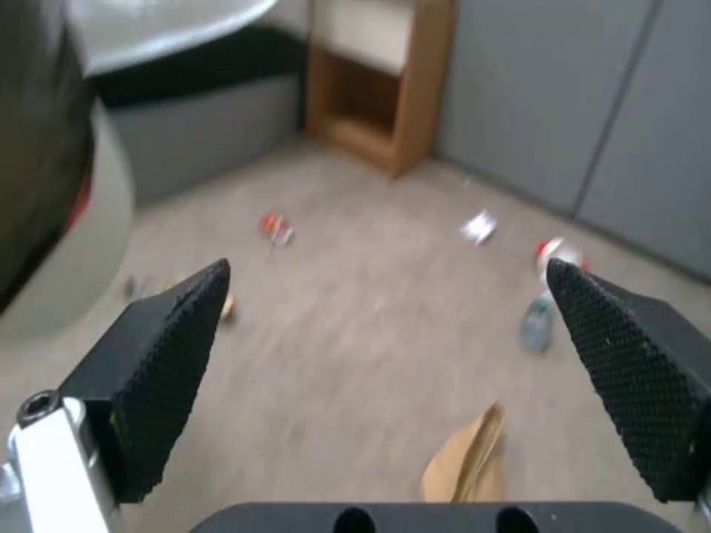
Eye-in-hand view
pixel (123, 80) or pixel (305, 193) in front: Pixel (123, 80).
camera range to pixel (613, 155): 1079 millimetres.
deeper of pixel (183, 161) and pixel (461, 141): Pixel (461, 141).
pixel (464, 172) depth value: 1340 millimetres.
